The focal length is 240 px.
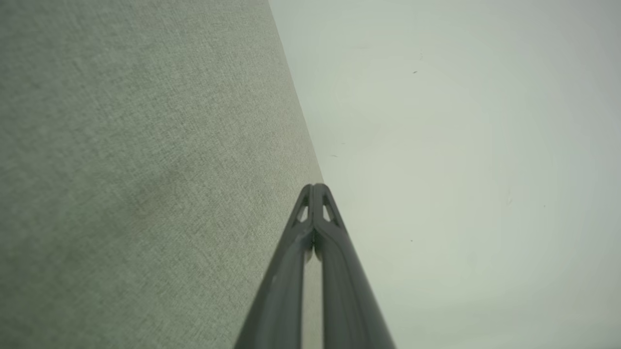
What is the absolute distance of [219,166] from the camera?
170mm

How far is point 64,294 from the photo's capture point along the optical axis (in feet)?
0.263

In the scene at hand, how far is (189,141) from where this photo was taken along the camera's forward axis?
0.479 feet

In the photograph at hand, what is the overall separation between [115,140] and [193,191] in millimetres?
52

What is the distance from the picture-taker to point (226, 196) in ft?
0.566

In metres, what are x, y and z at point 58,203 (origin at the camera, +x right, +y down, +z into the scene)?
(-0.093, 0.013, 0.083)

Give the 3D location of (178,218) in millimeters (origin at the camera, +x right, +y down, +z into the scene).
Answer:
(-74, 29, 132)

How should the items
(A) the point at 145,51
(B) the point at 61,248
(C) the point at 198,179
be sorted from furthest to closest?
(C) the point at 198,179 → (A) the point at 145,51 → (B) the point at 61,248

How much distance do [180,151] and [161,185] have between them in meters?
0.024

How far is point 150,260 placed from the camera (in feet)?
0.374

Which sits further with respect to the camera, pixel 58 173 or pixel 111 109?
pixel 111 109

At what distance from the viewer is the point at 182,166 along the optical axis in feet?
0.455

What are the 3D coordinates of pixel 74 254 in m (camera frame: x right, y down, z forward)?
(-0.089, 0.033, 0.085)

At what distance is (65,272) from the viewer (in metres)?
0.082

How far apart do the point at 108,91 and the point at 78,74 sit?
0.042 feet

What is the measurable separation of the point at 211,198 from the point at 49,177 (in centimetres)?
8.4

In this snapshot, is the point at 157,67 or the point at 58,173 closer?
the point at 58,173

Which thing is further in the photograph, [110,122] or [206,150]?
[206,150]

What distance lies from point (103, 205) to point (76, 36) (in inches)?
2.83

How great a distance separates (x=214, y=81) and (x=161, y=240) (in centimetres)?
11.9

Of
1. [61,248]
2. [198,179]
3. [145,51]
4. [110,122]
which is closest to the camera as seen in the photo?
[61,248]

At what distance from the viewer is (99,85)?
100 mm

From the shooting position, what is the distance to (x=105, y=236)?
9.7 cm
